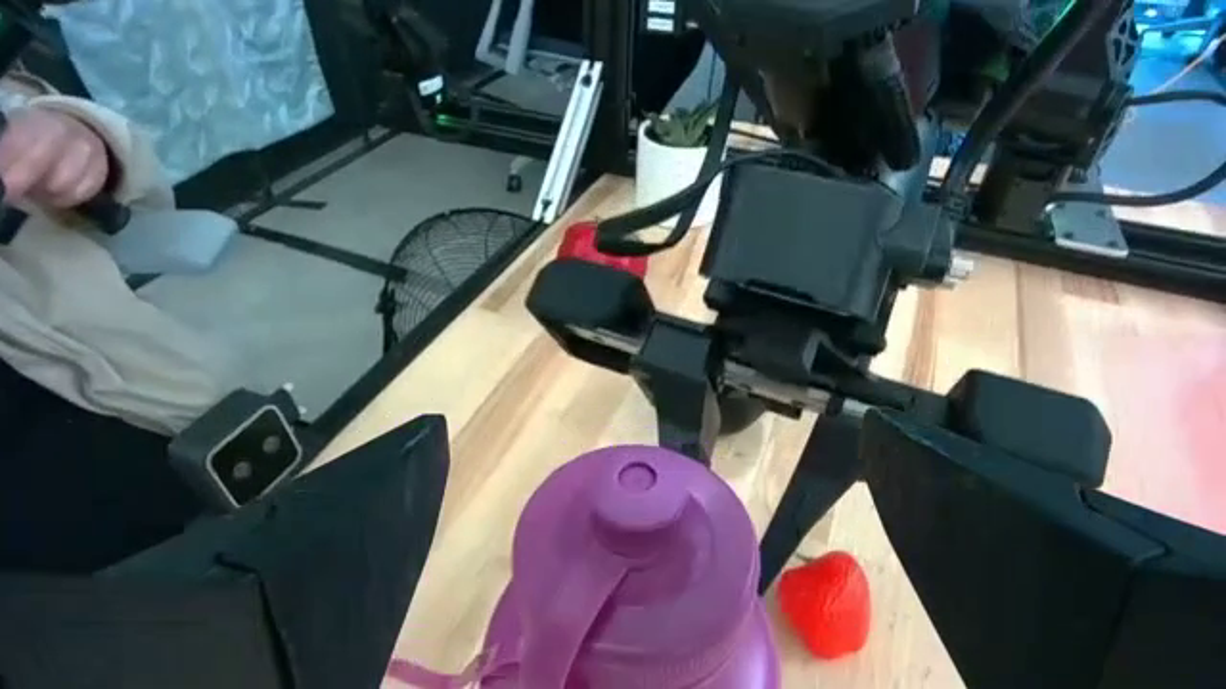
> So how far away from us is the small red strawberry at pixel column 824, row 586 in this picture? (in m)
0.263 m.
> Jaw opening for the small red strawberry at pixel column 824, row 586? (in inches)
1.4 in.
